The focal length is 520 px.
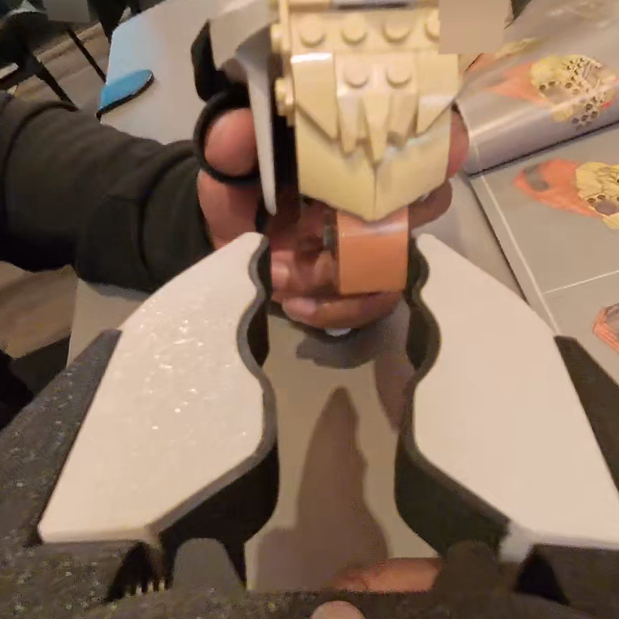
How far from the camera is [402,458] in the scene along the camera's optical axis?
75mm

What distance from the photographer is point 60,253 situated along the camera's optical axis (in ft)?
1.23

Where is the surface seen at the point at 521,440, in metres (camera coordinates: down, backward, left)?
(0.018, -0.074, -0.031)

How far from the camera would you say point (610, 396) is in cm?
8.0

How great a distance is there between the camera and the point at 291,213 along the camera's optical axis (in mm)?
210

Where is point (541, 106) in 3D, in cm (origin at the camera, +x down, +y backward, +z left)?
(-10.5, -25.3, -12.0)

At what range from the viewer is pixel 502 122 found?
25.8 cm

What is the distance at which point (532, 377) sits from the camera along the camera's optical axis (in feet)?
0.27

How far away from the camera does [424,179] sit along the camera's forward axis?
0.356 feet

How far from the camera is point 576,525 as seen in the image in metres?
0.06

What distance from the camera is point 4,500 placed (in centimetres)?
6.9
